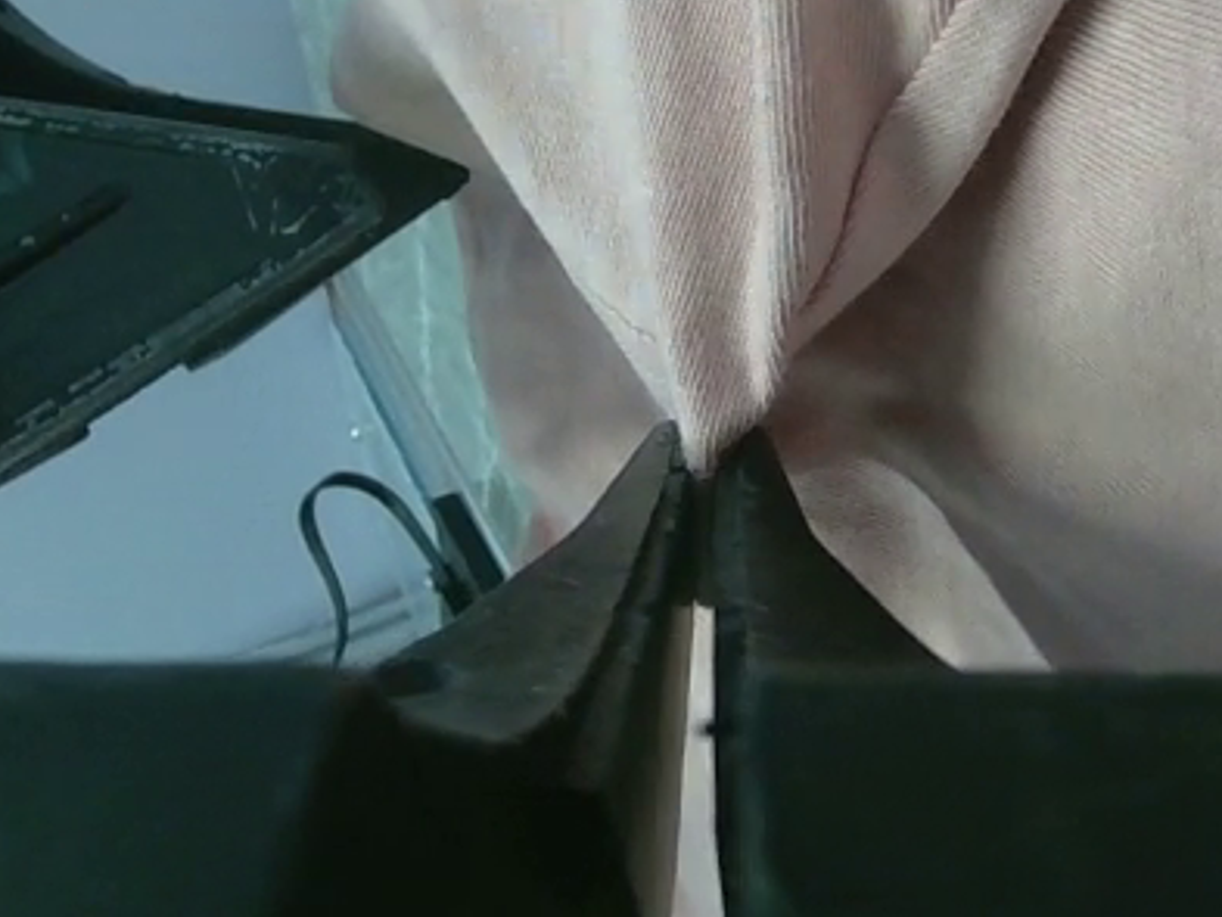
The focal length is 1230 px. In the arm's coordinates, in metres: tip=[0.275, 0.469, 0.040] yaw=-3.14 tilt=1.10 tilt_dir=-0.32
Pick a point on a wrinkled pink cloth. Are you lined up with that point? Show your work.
Wrinkled pink cloth: pixel (1086, 41)
Spot straight below the gripper: (820, 416)
Error right in the image ≈ 0.037 m
Error up in the image ≈ 0.063 m
Image right, in the arm's axes = (cos(yaw), sin(yaw)) = (cos(-3.14), sin(-3.14)) = (-1.000, -0.002)
Image up, in the arm's axes = (-sin(yaw), cos(yaw)) = (0.002, -1.000)
Move = error right * image right + error up * image up = 0.037 * (-1.000, -0.002) + 0.063 * (0.002, -1.000) = (-0.037, -0.063) m
New position = tip + move = (0.275, 0.469) + (-0.037, -0.063) = (0.238, 0.406) m
Length of the move = sqrt((-0.037)^2 + (-0.063)^2) = 0.073 m
Lined up (within 0.02 m)? 0.073 >= 0.02, so no
